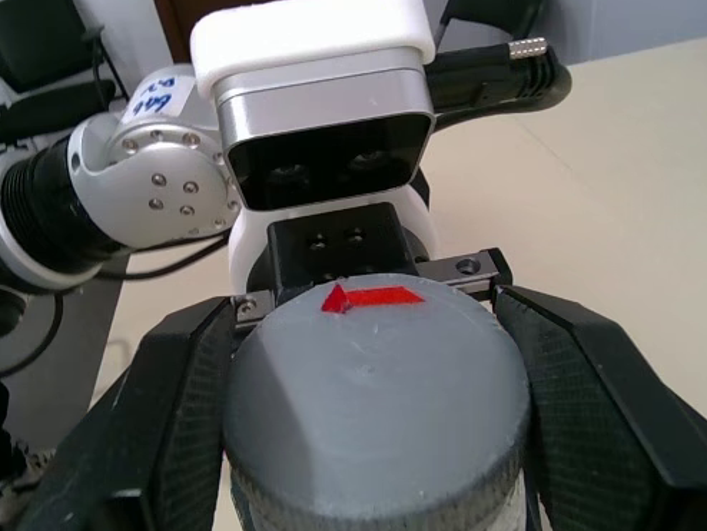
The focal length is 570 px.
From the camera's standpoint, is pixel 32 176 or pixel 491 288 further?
pixel 32 176

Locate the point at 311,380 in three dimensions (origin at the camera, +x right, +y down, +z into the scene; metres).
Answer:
(-0.006, 0.017, 0.083)

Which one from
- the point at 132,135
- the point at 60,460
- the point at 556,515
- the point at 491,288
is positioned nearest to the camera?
the point at 60,460

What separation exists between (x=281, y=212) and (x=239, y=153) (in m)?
0.040

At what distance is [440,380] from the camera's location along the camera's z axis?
8.1 cm

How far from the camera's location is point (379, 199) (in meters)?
0.147

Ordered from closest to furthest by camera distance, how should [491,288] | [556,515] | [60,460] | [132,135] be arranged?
[60,460] < [556,515] < [491,288] < [132,135]

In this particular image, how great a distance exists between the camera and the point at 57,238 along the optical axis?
0.220m

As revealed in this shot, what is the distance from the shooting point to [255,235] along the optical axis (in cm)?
14.9

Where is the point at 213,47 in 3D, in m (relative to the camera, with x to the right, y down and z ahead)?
(-0.026, -0.040, 0.103)

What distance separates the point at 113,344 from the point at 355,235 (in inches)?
11.85

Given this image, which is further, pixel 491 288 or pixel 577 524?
pixel 491 288

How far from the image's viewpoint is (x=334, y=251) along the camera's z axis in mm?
136

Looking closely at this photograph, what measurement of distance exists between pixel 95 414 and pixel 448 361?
0.048m

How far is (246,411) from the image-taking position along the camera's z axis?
0.082 meters

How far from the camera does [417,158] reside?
0.122 m

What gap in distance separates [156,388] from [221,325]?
2.1 cm

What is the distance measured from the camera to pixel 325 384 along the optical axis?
82 millimetres

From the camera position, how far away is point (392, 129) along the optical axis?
108 millimetres

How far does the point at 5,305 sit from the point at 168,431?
0.217 metres

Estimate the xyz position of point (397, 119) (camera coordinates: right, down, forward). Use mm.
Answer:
(8, -27, 104)

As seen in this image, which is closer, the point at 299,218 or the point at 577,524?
the point at 577,524
